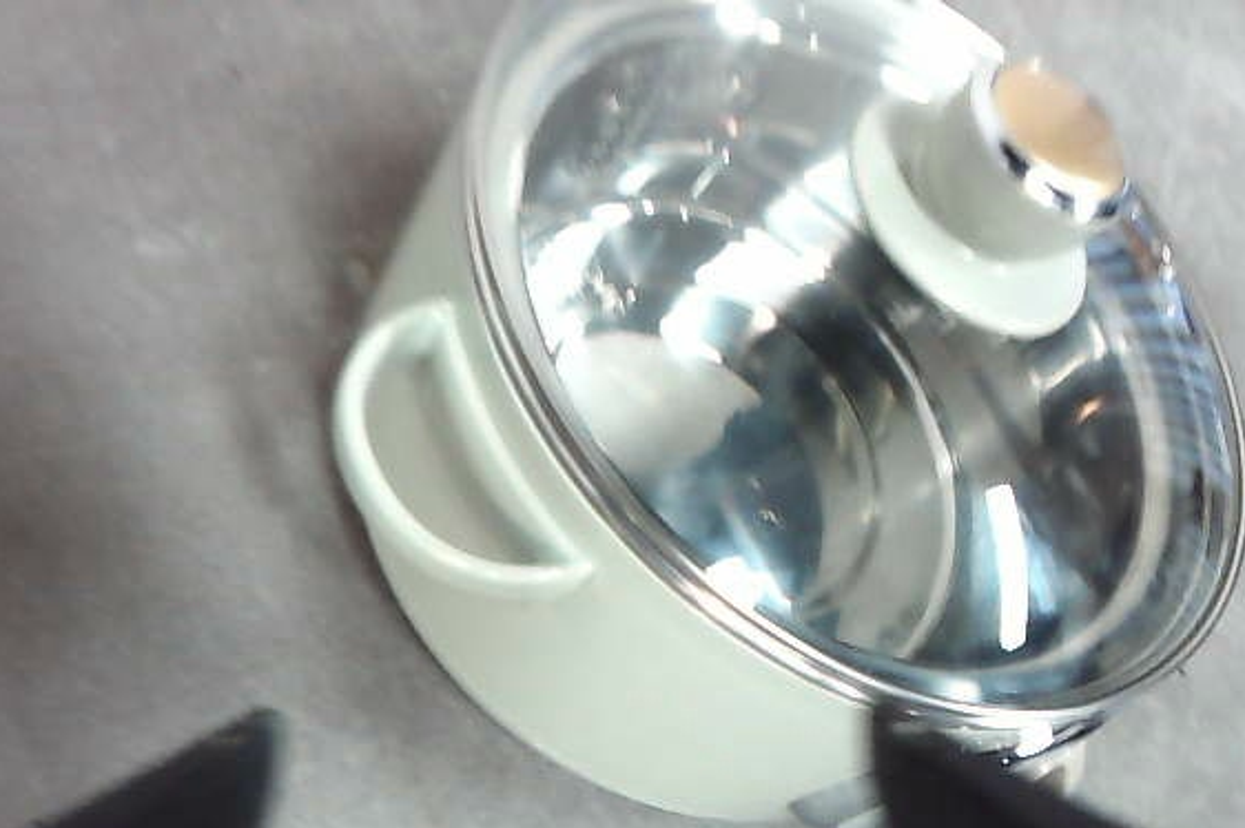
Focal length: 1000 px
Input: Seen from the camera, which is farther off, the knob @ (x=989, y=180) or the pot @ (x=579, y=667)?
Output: pot
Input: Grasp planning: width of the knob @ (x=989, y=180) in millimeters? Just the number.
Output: 54
